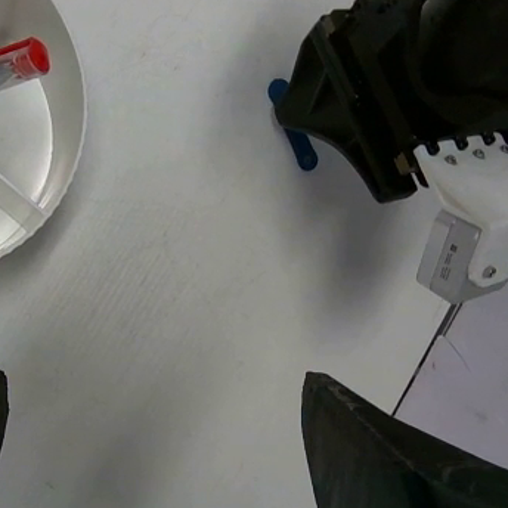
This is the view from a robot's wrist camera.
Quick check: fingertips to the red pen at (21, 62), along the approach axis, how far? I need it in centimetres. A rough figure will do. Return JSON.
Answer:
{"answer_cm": 9}
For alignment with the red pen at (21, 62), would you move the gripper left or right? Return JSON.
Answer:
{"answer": "left"}
